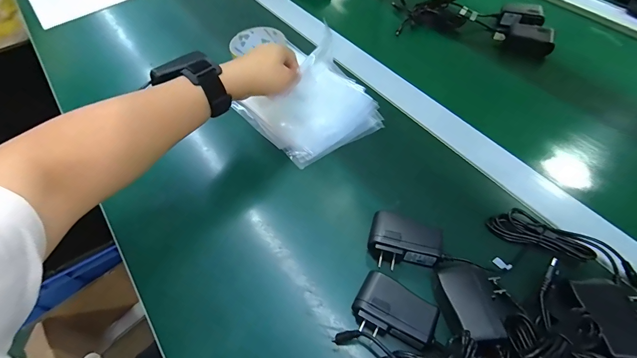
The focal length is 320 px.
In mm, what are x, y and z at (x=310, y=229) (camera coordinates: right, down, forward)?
(-16, 97, 616)

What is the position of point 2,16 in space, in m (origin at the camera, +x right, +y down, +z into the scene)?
(-0.814, -0.418, 0.824)

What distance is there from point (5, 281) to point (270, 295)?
1.302 feet

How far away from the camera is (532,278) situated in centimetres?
31.8

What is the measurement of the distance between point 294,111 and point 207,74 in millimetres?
167

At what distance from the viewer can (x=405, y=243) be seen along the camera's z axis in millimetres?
324

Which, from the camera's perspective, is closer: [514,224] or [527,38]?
[514,224]

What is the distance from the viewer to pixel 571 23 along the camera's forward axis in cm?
65.2

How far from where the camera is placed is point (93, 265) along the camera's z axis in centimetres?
85.9

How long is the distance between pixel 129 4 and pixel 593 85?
3.121 feet

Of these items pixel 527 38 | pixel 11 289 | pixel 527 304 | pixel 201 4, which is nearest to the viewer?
pixel 11 289

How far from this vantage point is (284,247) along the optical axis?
60.3 cm

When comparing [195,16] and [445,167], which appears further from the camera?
[195,16]

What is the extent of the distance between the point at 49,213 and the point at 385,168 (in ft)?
1.629

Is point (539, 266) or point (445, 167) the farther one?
point (445, 167)

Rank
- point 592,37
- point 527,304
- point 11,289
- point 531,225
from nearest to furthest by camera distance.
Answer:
point 11,289, point 527,304, point 531,225, point 592,37

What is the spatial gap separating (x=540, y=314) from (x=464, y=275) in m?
0.075

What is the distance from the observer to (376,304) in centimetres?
29.4

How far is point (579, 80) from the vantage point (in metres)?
0.639

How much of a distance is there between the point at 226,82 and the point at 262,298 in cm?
35.8

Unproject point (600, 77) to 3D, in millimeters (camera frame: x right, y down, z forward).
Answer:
(537, -194, 610)

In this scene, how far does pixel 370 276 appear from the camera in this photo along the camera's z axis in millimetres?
315

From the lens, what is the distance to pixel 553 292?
30.2 cm
